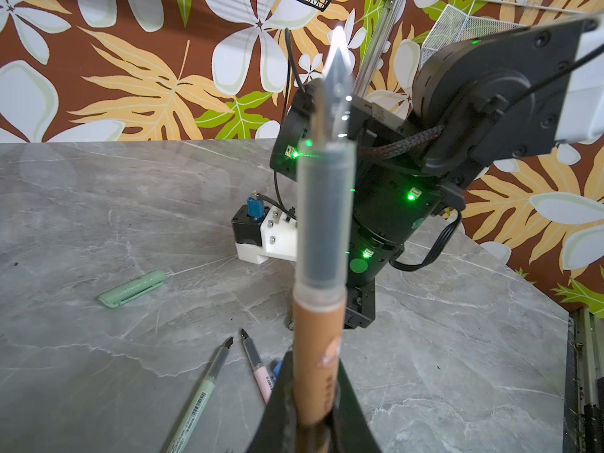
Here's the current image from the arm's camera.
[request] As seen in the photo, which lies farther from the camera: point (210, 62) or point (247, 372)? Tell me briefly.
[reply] I'd go with point (210, 62).
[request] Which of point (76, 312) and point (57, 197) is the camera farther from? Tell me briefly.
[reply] My answer is point (57, 197).
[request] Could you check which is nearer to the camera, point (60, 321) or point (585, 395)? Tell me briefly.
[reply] point (60, 321)
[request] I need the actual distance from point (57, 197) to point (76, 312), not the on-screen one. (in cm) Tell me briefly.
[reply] I get 16.9 cm.
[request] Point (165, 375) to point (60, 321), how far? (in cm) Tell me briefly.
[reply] Somewhere around 10.4 cm.
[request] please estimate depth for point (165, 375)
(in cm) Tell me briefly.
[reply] About 22.7 cm from the camera.
